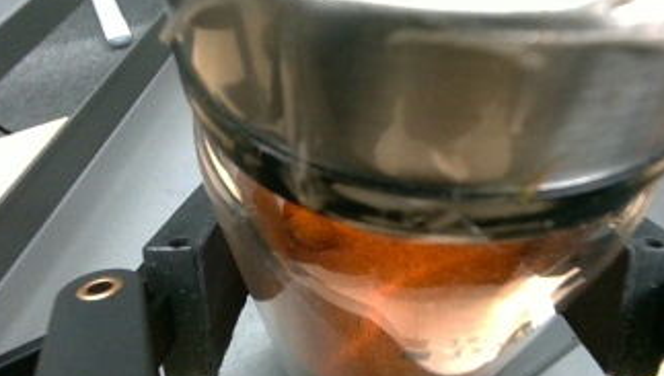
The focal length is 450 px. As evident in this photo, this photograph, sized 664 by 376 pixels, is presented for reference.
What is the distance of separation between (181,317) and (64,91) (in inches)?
62.29

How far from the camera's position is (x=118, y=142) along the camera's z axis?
0.217 m

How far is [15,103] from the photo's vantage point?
1359mm

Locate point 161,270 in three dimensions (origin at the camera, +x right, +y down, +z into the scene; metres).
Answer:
(-0.027, 0.013, 0.072)

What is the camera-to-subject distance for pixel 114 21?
1.561m

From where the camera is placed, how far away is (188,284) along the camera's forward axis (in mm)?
72

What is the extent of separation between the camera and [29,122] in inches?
51.92

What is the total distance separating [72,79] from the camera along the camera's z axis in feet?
4.702

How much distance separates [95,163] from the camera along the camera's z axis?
0.211 meters

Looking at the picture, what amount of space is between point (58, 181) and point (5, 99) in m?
1.481

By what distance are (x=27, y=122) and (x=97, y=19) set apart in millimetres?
516

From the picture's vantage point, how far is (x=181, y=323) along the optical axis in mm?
75

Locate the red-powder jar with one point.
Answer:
(406,327)

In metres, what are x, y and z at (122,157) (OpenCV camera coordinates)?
(-0.099, -0.015, 0.214)
